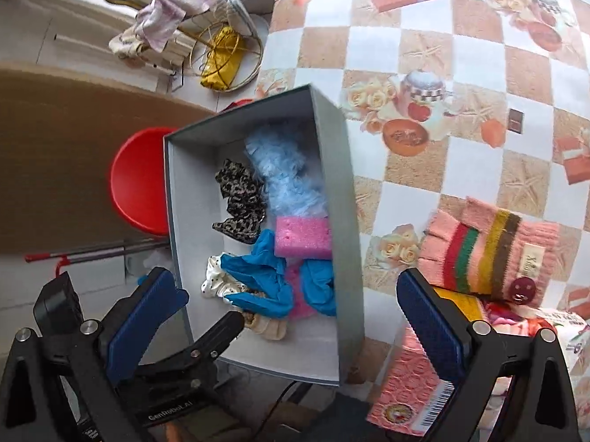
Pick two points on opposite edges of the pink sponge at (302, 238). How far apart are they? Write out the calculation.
Actual size ≈ 4.4 cm
Opposite edges: (302, 259), (304, 217)
Apparent size = √((304 - 302)² + (259 - 217)²) = 42 px
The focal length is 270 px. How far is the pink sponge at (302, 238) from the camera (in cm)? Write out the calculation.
Depth = focal length · actual size / apparent size = 270 · 4.4 / 42 = 28.3 cm
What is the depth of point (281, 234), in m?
0.270
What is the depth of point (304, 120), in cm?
31.4
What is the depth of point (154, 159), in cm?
69.8
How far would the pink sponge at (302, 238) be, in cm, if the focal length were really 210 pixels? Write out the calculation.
Depth = focal length · actual size / apparent size = 210 · 4.4 / 42 = 22.0 cm
